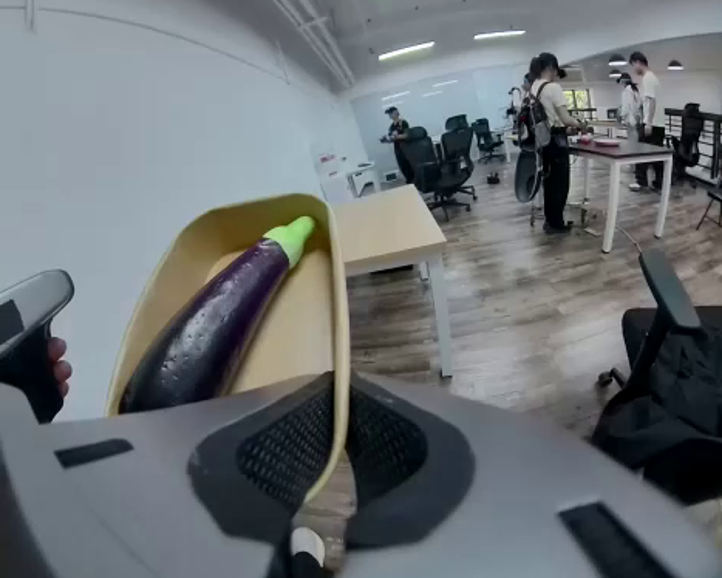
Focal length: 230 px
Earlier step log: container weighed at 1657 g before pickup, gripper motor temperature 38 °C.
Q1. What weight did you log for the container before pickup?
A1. 1657 g

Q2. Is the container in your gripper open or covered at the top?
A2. It is open at the top.

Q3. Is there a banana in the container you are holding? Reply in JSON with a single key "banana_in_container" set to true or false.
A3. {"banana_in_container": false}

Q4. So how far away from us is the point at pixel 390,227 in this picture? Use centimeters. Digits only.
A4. 88

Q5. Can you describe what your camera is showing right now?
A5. A gripper holds a pale yellow container with an eggplant in it, in an office-like room with tables, black chairs and several people in the background.

